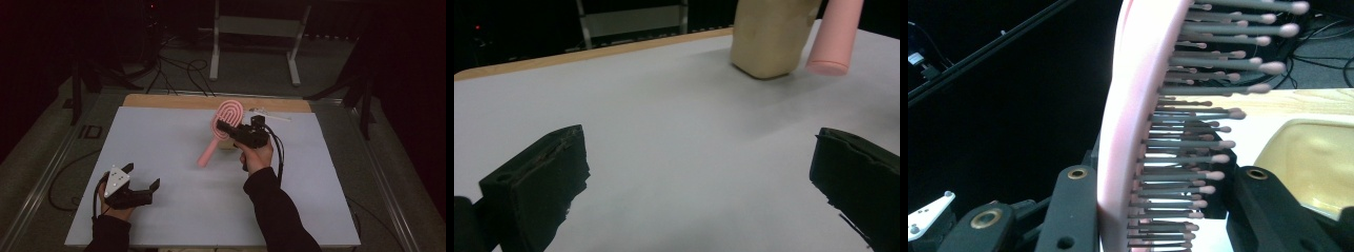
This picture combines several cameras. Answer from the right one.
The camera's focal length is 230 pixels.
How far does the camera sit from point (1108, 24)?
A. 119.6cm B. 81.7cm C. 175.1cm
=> A.
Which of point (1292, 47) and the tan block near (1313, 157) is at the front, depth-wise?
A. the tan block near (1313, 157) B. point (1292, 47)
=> A.
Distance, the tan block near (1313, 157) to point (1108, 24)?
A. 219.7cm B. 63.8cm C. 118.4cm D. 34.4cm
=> C.
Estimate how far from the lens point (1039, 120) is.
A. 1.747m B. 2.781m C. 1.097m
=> C.
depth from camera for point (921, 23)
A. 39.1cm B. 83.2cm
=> B.
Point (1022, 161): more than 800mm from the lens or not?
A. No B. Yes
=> B.
